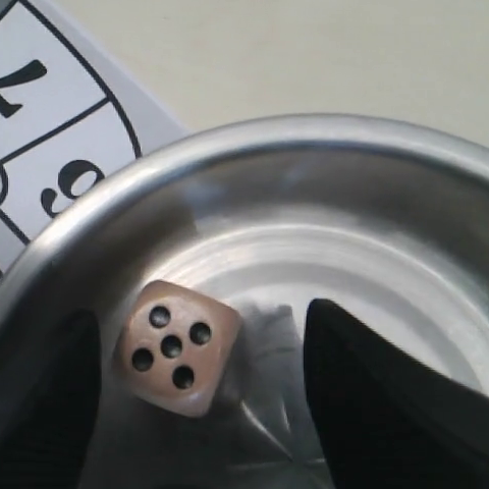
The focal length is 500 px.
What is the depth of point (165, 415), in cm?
15.3
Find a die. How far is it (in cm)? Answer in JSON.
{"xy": [176, 340], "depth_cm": 13.0}
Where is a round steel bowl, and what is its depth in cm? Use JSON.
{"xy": [378, 216], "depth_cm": 15.3}
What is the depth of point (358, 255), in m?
0.16
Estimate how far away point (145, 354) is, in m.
0.13
